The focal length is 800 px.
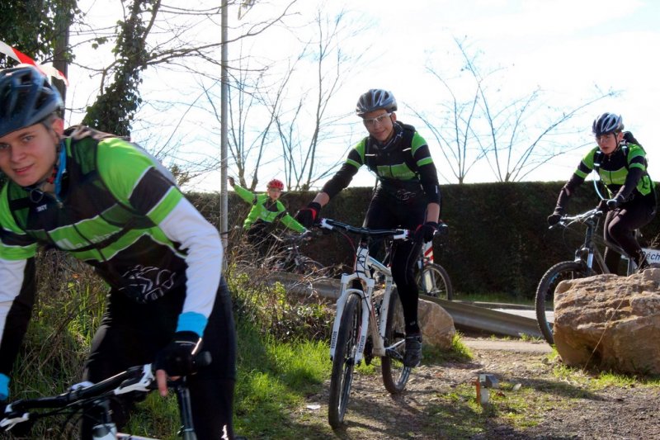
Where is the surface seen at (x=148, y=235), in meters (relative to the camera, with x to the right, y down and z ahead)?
(-0.62, 0.05, 2.73)

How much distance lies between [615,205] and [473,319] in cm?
316

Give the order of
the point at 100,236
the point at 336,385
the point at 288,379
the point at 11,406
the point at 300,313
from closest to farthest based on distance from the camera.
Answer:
the point at 11,406 → the point at 100,236 → the point at 336,385 → the point at 288,379 → the point at 300,313

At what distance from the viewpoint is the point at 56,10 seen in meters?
8.21

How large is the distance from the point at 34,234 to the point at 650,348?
18.9ft

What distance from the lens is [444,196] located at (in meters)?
18.8

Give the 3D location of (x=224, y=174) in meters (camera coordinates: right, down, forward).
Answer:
(-1.10, -0.48, 8.38)

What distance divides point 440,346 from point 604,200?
7.23 ft

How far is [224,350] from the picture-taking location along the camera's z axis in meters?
2.74

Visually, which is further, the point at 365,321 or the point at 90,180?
the point at 365,321

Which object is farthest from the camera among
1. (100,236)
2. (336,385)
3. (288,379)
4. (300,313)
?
(300,313)

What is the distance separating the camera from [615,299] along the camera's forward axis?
23.7 feet

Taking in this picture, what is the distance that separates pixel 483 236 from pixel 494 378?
41.5ft

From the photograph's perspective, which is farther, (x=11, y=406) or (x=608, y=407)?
(x=608, y=407)

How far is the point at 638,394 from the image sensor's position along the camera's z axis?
633 centimetres

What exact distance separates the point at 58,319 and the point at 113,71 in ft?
13.7

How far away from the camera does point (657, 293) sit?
7156mm

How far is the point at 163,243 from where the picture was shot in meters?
2.75

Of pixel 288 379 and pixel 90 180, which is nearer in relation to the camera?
pixel 90 180

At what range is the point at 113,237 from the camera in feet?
8.99

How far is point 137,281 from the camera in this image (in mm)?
2809

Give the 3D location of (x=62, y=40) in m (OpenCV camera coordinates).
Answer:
(-2.88, -1.93, 8.59)

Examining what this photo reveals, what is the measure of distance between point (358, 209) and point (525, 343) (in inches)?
404
